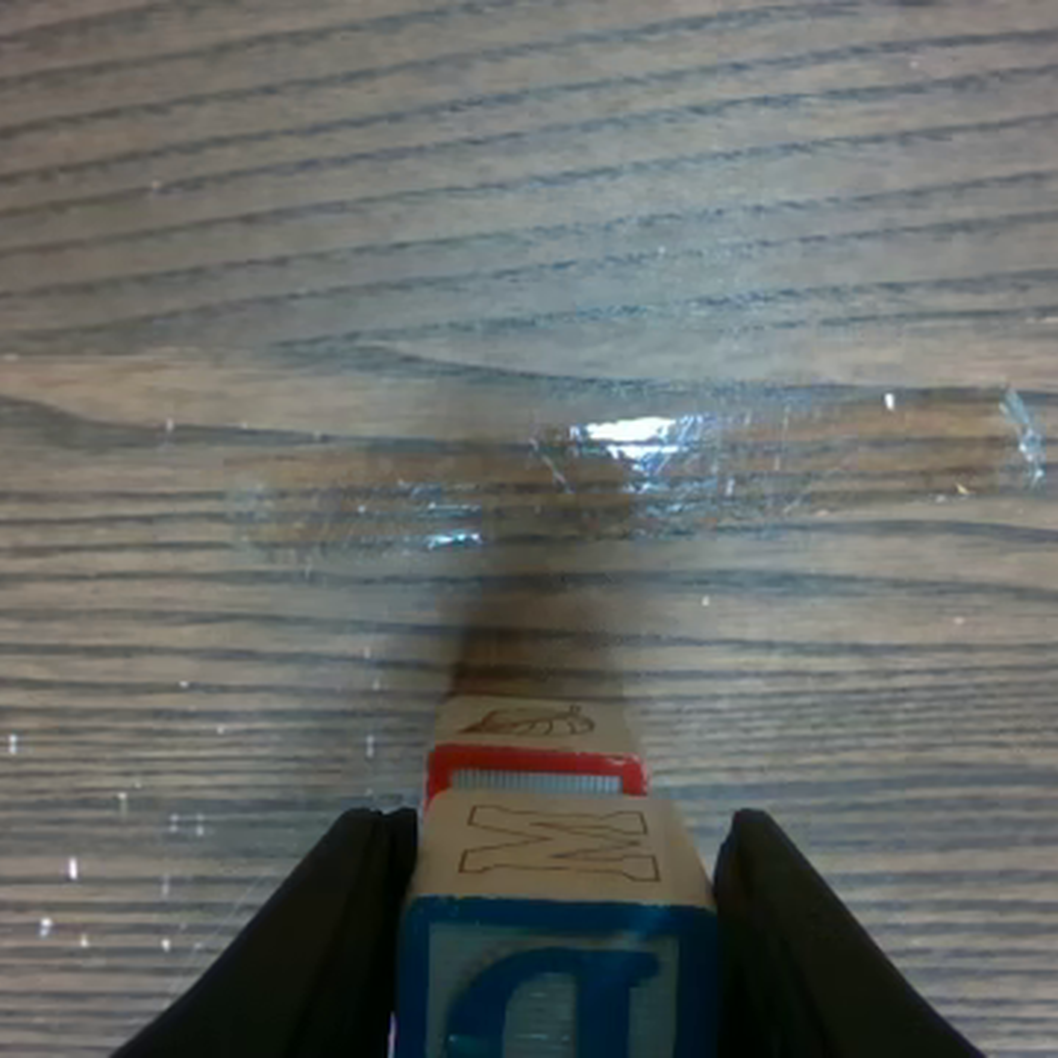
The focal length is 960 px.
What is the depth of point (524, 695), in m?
0.155
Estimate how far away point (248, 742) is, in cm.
15.6
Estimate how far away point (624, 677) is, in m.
0.155
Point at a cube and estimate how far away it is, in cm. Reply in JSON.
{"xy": [559, 936], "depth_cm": 7.5}
